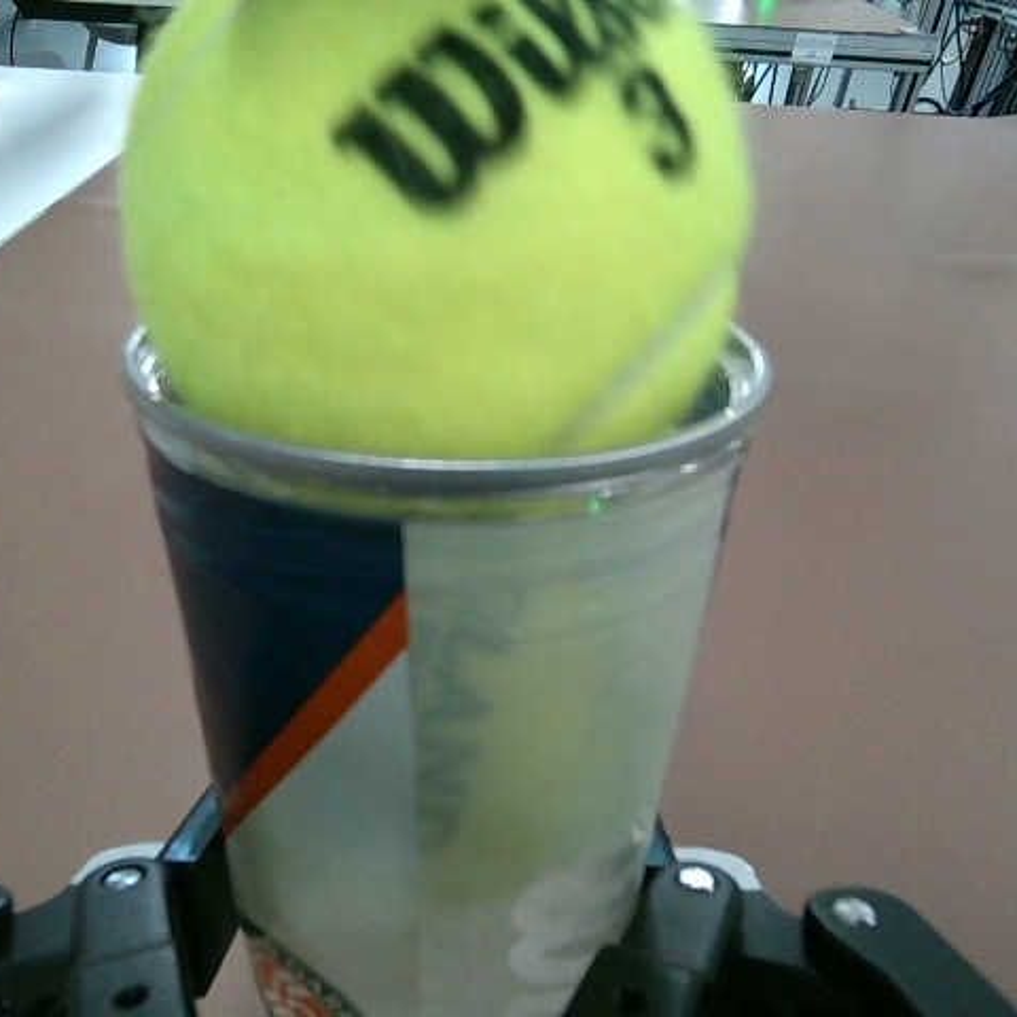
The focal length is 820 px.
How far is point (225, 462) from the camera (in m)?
0.077
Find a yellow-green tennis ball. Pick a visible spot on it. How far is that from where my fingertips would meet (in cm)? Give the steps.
Where the fingertips would meet: pixel (431, 827), depth ≈ 16.4 cm
Yellow-green tennis ball: pixel (431, 227), depth ≈ 7.4 cm
Forward = object depth - fingertip depth = 7.4 - 16.4 = -9.0 cm
Right of the fingertips ≈ 0.6 cm
Down from the fingertips ≈ -8.8 cm
Distance = √(forward² + right² + down²) = √((-9.0)² + 0.6² + (-8.8)²) = 12.6 cm
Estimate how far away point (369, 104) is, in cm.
7.3
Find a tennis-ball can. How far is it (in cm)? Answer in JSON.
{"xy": [445, 647], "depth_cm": 8.1}
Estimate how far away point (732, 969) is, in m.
0.099
